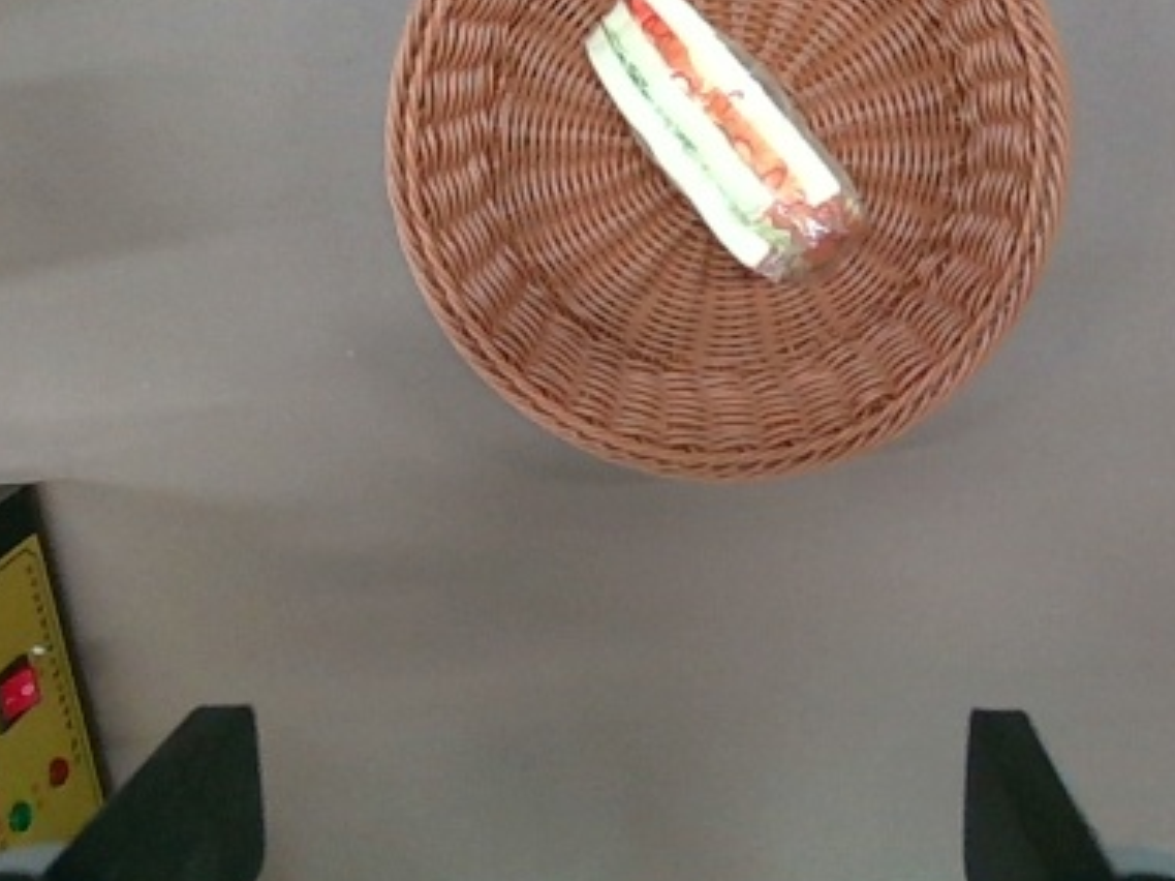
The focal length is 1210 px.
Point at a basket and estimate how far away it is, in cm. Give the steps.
Pixel: (488, 246)
Opposite edges: (385, 133), (1068, 133)
Apparent span = 1068 - 385 = 683 px
True span ~ 29.1 cm
Distance from the camera = focal length * true span / apparent span = 1210 * 29.1 / 683 = 51.6 cm
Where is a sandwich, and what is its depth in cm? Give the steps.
Pixel: (717, 116)
Opposite edges: (661, 172), (767, 86)
Apparent span = sqrt((767 - 661)**2 + (172 - 86)**2) = 136 px
True span ~ 5.3 cm
Distance from the camera = focal length * true span / apparent span = 1210 * 5.3 / 136 = 47.2 cm
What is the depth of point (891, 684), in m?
0.641
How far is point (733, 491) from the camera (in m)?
0.612
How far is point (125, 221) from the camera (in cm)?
57.5
